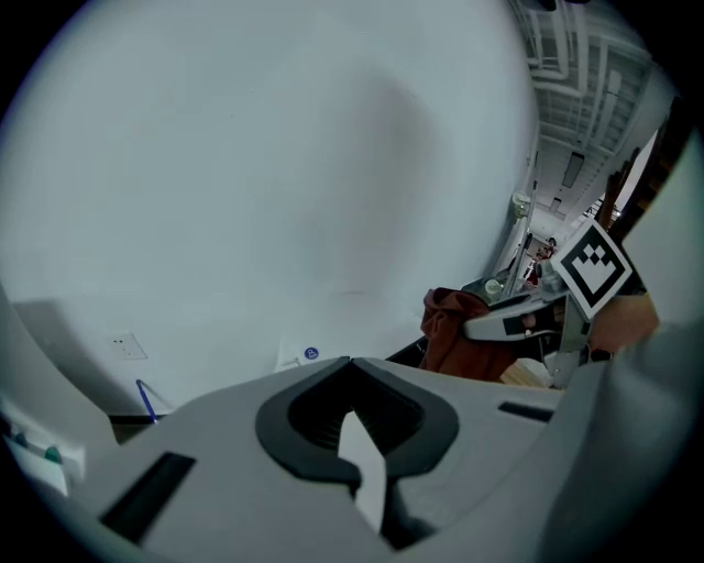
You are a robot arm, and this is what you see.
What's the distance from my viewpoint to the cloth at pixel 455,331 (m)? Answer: 0.179m.
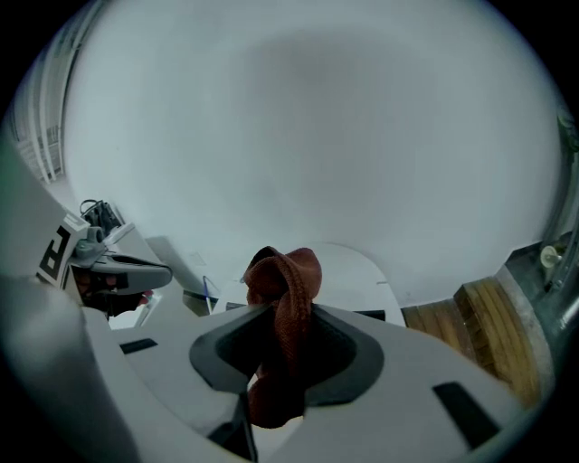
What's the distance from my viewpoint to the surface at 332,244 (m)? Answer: 0.362m.
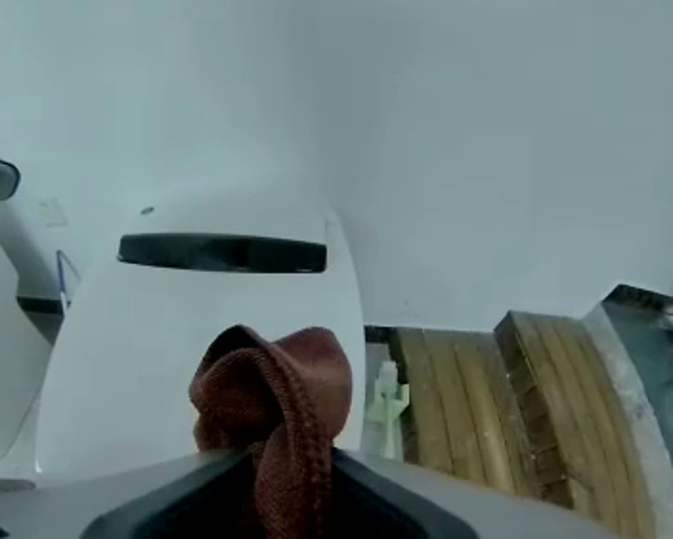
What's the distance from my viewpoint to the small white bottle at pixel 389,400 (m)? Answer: 0.691m.
